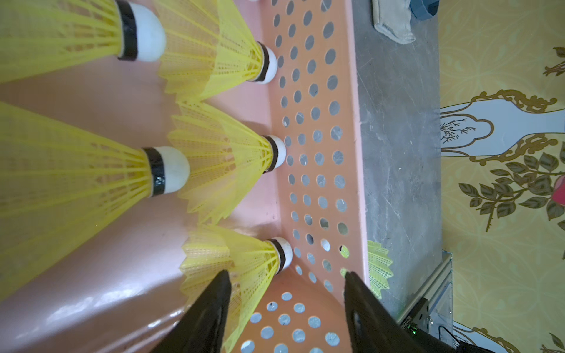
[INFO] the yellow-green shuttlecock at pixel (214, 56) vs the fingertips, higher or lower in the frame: higher
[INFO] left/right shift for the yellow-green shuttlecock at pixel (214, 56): left 1.5 in
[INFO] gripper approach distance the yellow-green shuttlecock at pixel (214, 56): 2.4 in
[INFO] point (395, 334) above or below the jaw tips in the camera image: below
